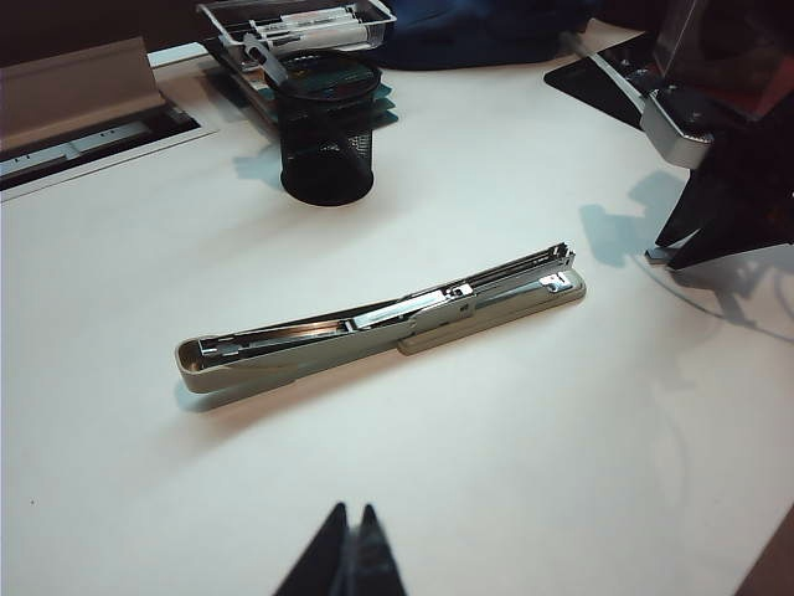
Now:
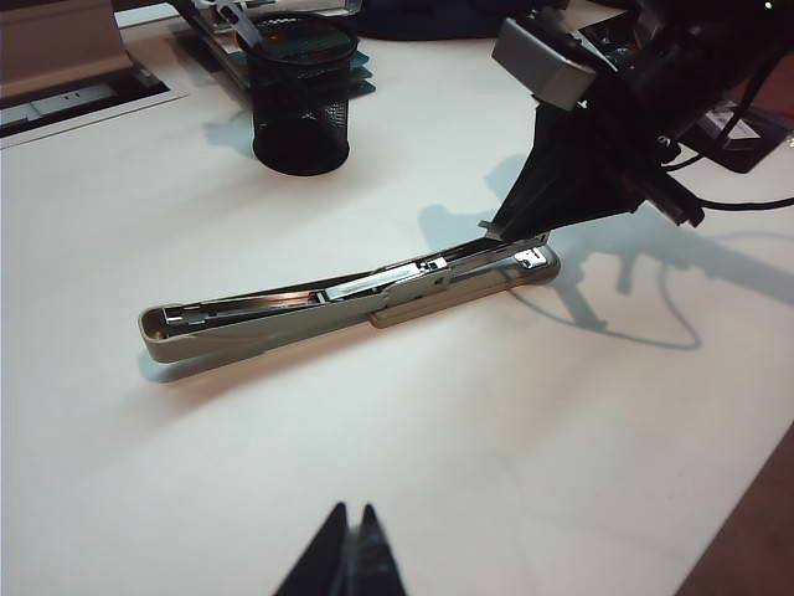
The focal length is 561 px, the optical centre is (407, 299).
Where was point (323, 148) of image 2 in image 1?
[348, 178]
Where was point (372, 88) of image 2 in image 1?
[395, 118]
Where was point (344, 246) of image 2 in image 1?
[370, 274]
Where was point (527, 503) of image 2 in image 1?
[560, 532]
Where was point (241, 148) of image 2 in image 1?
[270, 180]
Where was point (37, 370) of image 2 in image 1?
[78, 402]
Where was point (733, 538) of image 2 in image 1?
[772, 566]
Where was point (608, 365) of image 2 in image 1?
[638, 389]
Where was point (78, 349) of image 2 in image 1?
[117, 380]
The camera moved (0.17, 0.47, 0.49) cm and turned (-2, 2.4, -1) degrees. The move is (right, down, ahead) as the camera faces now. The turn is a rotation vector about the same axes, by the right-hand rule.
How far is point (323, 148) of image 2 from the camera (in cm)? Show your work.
Match in image 1: (348, 178)
Lens distortion: small
Corrected for the turn = (348, 178) rotated by (2, -2.4, 1) degrees = (326, 155)
Shift in y = 155 - 148 = 7 px, too small to triangulate
Estimated depth: about 48.8 cm
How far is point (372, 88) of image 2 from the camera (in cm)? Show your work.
Match in image 1: (395, 118)
Lens distortion: small
Corrected for the turn = (395, 118) rotated by (2, -2.4, 1) degrees = (375, 95)
Shift in y = 95 - 88 = 7 px, too small to triangulate
Estimated depth: about 59.2 cm
